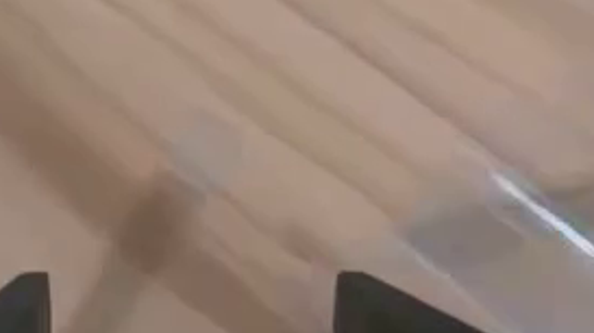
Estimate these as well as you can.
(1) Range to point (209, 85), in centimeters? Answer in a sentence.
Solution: The camera is separated from point (209, 85) by 33.4 cm.
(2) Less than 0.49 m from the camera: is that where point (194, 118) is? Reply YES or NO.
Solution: YES
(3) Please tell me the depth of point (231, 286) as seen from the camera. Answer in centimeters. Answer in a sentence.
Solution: The z-distance from the camera to point (231, 286) is 29.9 cm.
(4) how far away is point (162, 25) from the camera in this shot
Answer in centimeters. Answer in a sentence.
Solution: Point (162, 25) has a depth from the camera of 34.5 cm.
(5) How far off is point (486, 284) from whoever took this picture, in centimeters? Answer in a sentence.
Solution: The estimated depth of point (486, 284) from the camera is 30.5 cm.
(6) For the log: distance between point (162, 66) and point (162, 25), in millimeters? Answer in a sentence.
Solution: A string stretched from point (162, 66) to point (162, 25) would measure 23 mm.
